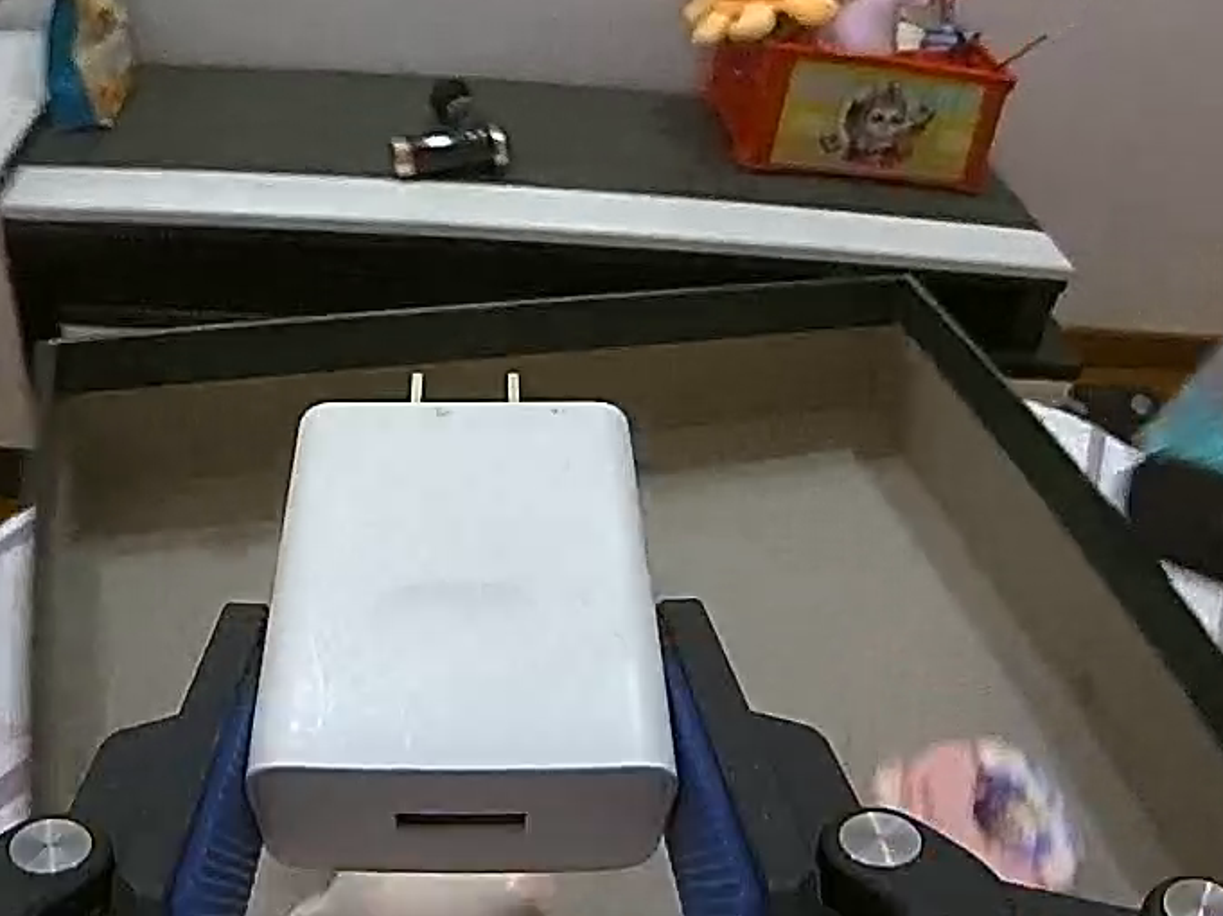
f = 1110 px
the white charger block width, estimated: 4 cm
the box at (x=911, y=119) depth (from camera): 119 cm
